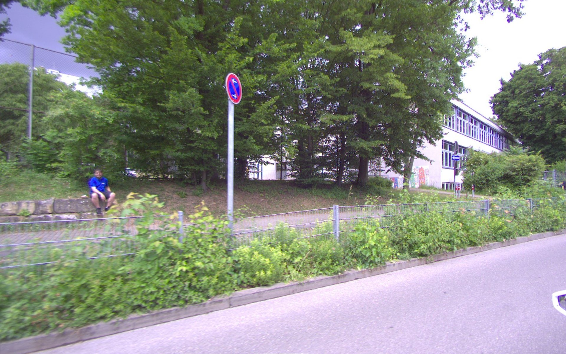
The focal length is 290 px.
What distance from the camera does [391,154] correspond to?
53.2 feet

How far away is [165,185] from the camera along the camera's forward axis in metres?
10.9

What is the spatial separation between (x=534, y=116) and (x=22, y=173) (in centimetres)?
5666

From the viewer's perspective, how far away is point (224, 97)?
4202 mm

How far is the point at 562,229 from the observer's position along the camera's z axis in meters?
8.85

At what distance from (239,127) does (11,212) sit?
6.33 m

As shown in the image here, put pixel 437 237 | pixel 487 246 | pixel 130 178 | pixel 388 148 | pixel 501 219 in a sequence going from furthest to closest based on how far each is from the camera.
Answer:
pixel 388 148
pixel 130 178
pixel 501 219
pixel 487 246
pixel 437 237

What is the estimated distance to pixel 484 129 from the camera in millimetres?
40408

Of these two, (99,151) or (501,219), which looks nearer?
(501,219)

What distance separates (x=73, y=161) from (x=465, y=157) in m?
30.3

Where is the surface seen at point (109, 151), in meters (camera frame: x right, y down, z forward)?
(-5.27, -0.78, 8.70)

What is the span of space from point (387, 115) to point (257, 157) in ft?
19.6

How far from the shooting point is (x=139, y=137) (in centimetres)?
1156

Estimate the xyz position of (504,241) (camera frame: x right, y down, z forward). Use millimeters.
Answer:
(5240, 1440, 6943)

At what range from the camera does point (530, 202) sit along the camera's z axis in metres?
8.92

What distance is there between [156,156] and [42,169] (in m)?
3.72

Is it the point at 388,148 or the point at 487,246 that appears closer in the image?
the point at 487,246

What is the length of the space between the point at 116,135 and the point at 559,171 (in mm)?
40444

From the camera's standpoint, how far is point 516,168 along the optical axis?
23066 millimetres

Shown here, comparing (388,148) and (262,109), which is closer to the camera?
(262,109)

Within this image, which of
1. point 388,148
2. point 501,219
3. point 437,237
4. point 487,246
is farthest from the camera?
point 388,148

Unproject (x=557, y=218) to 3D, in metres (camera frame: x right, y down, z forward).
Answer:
(7.98, 1.11, 8.51)

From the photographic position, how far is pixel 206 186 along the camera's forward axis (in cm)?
1156
